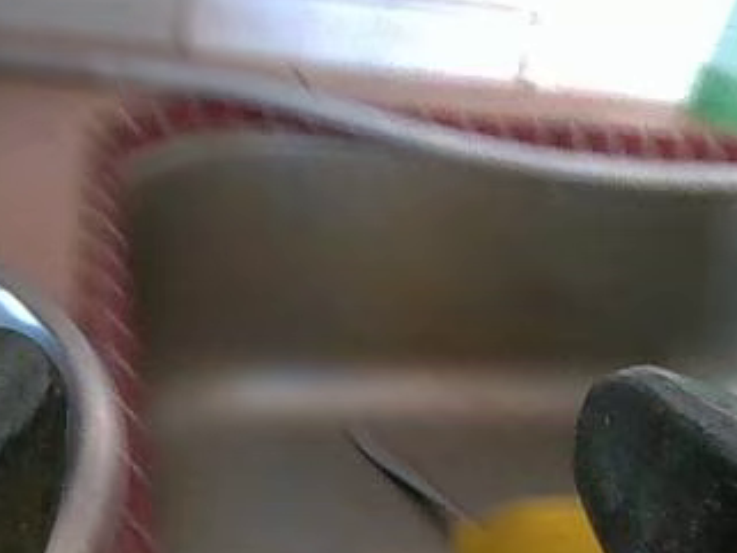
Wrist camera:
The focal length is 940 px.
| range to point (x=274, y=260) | 433 mm |
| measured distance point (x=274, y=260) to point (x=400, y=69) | 143 mm |
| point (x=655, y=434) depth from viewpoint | 92 mm |
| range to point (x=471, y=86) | 513 mm |
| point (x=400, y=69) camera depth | 511 mm |
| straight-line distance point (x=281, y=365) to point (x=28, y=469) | 373 mm |
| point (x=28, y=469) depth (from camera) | 81 mm |
